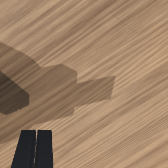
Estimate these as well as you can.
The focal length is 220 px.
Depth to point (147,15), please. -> 0.114 m.
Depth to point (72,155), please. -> 0.164 m.
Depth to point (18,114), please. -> 0.118 m.
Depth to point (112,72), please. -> 0.129 m.
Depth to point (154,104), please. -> 0.166 m.
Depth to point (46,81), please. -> 0.113 m.
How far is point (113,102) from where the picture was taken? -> 0.146 m.
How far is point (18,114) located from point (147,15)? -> 0.086 m.
